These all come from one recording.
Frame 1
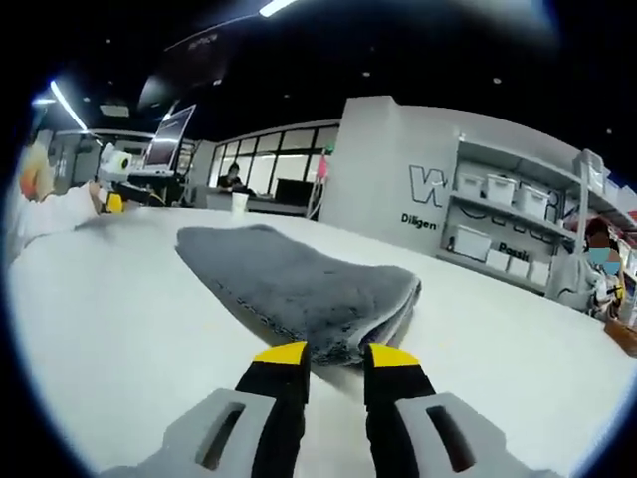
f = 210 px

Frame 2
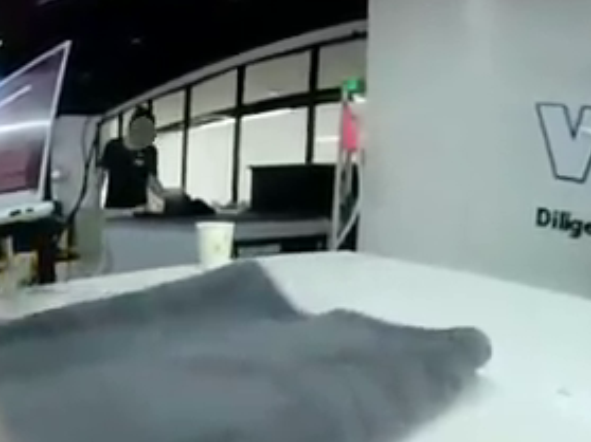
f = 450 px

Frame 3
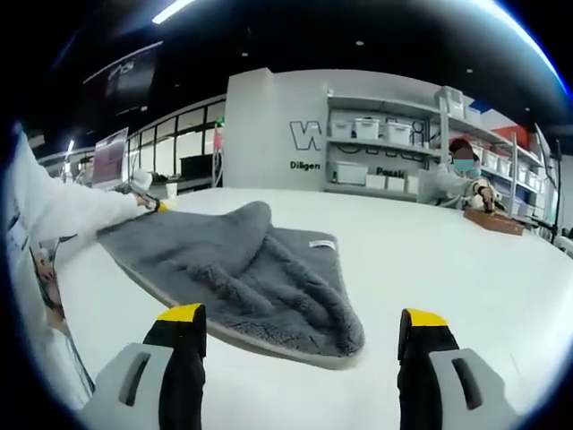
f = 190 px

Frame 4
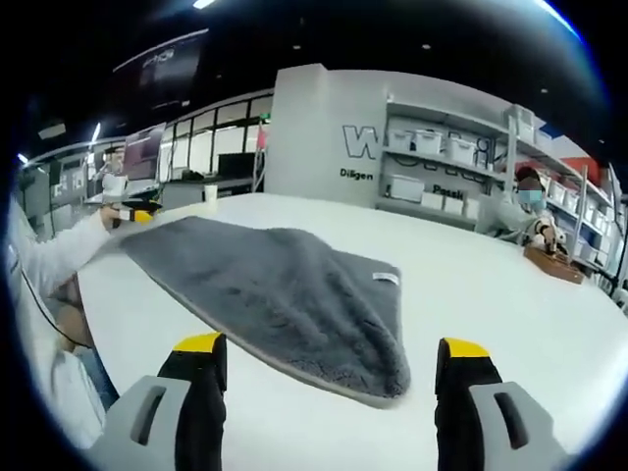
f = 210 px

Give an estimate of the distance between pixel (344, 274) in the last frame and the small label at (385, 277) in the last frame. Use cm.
Close to 8 cm.
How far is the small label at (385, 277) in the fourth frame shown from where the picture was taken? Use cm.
About 38 cm.
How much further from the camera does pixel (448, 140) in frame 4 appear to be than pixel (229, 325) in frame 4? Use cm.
Estimated 148 cm.
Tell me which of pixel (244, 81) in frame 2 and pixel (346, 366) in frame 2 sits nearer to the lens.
The nearer one is pixel (346, 366) in frame 2.
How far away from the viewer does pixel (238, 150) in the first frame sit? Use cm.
Maybe 529 cm.
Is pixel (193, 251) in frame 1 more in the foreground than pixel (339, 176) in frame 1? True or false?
true
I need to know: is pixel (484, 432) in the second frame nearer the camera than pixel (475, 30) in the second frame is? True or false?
true
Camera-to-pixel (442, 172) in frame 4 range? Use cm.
It's 229 cm away.
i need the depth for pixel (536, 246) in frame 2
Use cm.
About 233 cm.
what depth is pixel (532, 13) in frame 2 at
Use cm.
I'd say 230 cm.
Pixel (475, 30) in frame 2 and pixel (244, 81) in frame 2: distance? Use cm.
Roughly 279 cm.
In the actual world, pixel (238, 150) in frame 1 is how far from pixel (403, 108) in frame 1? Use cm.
Around 483 cm, point to point.
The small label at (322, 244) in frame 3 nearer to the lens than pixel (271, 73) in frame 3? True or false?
true
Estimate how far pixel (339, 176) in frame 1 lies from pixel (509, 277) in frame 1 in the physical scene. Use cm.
That's roughly 245 cm.
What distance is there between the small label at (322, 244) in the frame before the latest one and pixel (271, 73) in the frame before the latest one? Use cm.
331 cm or so.
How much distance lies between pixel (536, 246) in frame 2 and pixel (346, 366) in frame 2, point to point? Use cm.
Straight line: 245 cm.
